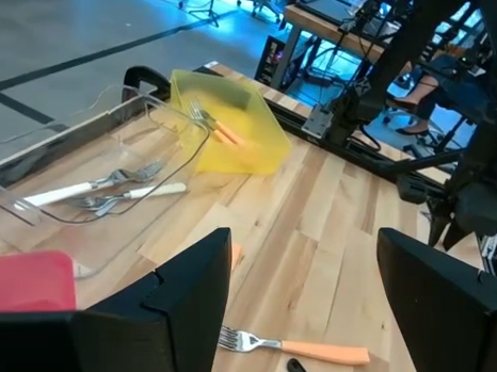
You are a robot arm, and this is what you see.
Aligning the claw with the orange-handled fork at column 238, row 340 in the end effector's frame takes 5.0 cm left and 24.1 cm down.
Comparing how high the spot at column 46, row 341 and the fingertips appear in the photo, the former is lower.
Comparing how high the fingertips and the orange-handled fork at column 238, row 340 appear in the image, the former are higher.
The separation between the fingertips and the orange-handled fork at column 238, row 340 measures 32.1 cm.
